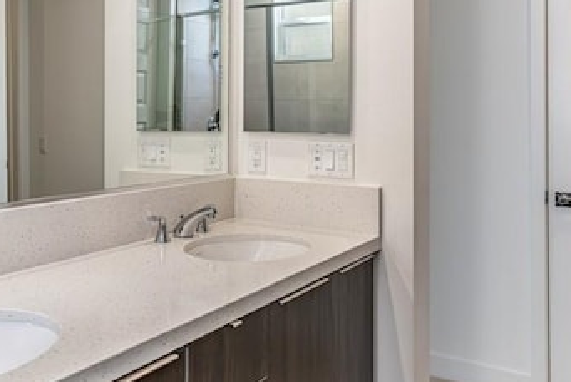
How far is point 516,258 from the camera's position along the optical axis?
295 centimetres

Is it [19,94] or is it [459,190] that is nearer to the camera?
[19,94]

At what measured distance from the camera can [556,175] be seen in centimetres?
284

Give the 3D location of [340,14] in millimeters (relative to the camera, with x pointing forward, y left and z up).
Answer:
(2002, -179, 581)

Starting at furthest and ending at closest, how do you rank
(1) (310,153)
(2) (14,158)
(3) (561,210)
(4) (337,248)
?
(3) (561,210) → (1) (310,153) → (4) (337,248) → (2) (14,158)

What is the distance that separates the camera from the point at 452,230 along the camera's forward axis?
10.0ft

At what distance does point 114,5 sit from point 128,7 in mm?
62

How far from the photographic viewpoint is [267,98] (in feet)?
7.09

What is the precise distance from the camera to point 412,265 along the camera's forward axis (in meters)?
2.00

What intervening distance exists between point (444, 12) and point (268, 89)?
1.25m

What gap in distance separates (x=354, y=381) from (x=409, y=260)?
0.40 metres

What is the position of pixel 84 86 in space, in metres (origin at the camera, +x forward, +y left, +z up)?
(1.70, 0.58, 0.30)

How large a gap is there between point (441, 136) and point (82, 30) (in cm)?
192

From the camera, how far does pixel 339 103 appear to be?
79.8 inches

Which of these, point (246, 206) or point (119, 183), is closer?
point (119, 183)

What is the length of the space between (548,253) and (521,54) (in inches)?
34.6

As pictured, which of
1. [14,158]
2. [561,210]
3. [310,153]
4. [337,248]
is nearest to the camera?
[14,158]

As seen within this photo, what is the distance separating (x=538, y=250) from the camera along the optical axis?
2.90 metres

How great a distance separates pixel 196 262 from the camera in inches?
63.5

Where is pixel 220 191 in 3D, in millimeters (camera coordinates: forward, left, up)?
(2167, 235, -1)

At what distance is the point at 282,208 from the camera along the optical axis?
7.03 feet

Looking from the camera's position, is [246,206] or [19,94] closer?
[19,94]

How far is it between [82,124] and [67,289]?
58cm
